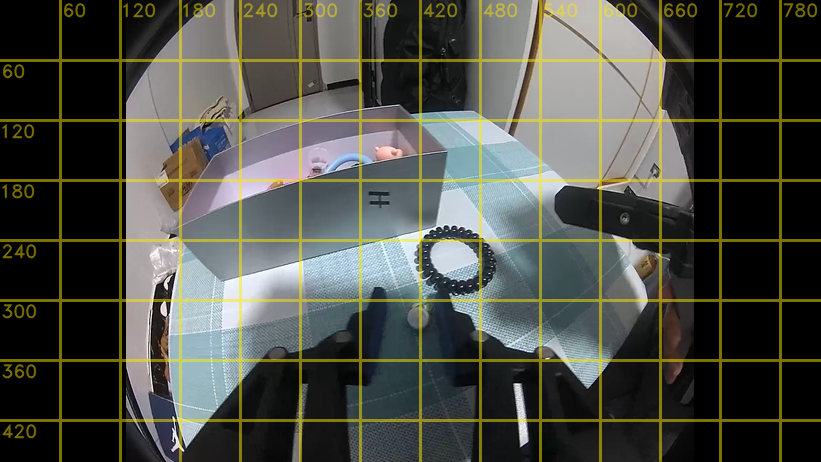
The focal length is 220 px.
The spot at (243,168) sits 6 inches from the camera.
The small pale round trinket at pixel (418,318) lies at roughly 4 inches from the camera.
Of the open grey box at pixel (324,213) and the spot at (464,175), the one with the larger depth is the spot at (464,175).
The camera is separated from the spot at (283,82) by 60 inches.
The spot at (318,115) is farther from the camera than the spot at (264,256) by 48 inches.
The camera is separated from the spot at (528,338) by 4 inches.
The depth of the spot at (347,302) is 5 inches.
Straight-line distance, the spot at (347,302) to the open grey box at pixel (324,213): 2 inches.
